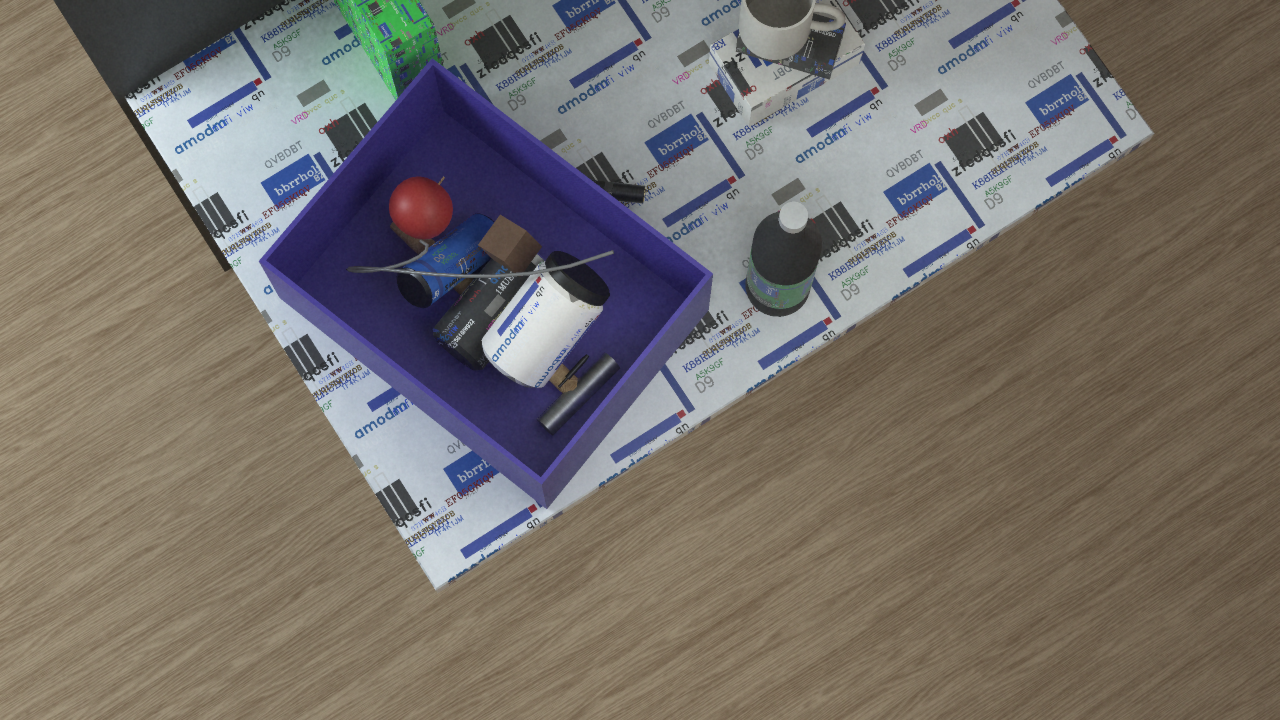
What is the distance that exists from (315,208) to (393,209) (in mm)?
88

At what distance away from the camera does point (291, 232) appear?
2.805 m

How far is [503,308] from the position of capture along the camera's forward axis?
2.882 metres

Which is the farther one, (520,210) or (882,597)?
(882,597)

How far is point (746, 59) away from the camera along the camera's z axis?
9.673 ft

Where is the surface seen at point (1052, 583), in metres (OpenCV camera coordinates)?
(0.602, 0.326, 3.709)

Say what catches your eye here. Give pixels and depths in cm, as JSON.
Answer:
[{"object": "bottle", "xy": [783, 261], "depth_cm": 275.1}]

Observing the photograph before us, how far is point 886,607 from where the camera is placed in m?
3.701

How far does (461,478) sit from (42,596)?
3.454 feet

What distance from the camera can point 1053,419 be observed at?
3.762 meters

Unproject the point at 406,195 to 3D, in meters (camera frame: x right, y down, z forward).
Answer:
(-0.261, -0.184, 2.838)

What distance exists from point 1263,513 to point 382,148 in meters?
1.546

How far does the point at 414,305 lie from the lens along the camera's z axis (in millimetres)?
2884

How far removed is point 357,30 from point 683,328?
52.2 cm

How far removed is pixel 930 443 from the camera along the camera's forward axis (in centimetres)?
375.3

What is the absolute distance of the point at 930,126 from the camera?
9.859ft

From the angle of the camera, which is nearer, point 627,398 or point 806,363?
point 627,398
